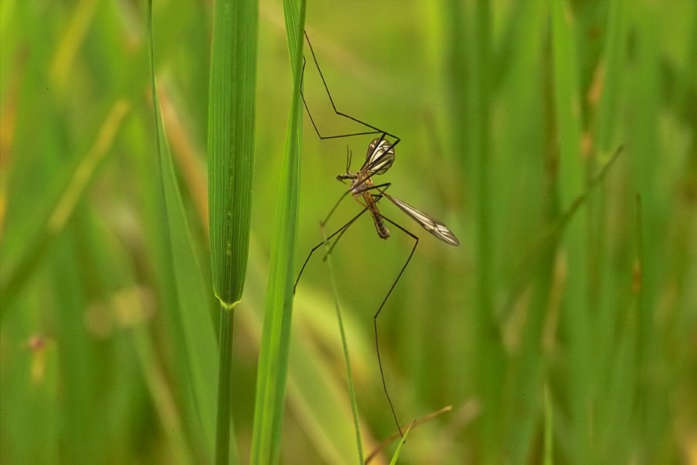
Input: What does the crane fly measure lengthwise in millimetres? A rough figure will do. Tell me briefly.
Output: Probably 68 mm.
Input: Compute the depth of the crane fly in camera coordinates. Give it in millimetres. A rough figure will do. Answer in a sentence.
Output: It's roughly 170 mm from the lens.
